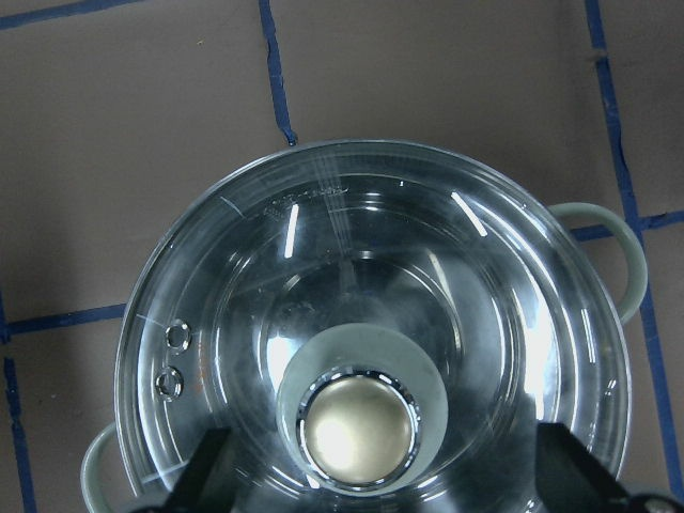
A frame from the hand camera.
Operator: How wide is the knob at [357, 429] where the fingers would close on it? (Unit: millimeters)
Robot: 39 millimeters.
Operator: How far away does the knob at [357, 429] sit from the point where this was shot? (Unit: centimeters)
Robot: 17.2 centimeters.
